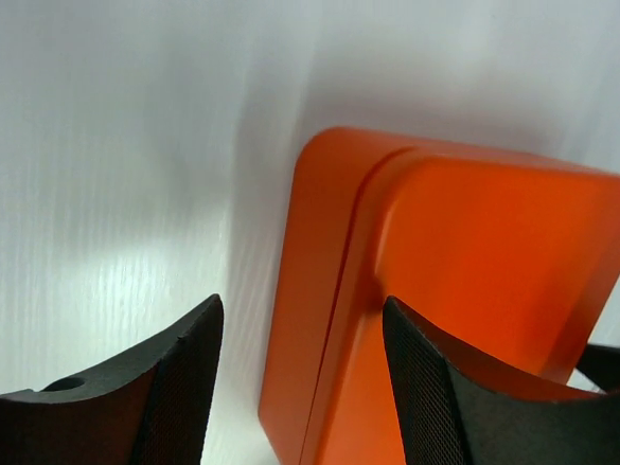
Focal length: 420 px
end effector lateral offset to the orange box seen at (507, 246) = 8.6 cm right
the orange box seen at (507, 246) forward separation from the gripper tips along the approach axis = 3.2 cm
